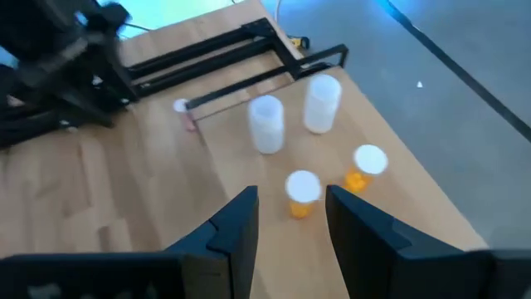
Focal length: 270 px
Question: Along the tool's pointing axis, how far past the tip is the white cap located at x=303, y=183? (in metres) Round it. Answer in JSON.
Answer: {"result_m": 0.09}

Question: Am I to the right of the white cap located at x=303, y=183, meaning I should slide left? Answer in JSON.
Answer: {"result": false}

